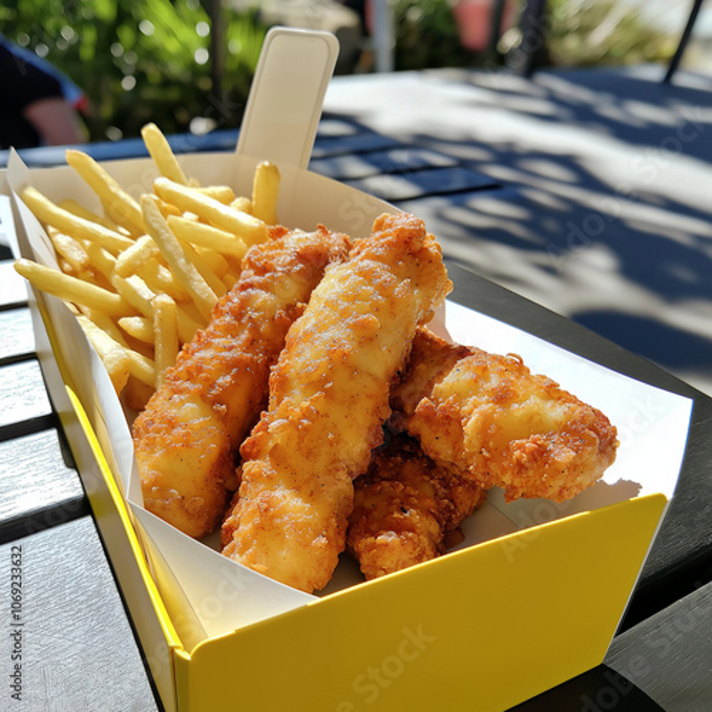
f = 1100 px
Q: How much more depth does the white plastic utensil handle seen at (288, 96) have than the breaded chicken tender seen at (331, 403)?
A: 15.1 centimetres
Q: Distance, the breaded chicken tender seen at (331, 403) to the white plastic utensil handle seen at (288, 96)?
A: 19.7 centimetres
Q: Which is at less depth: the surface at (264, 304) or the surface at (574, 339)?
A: the surface at (264, 304)
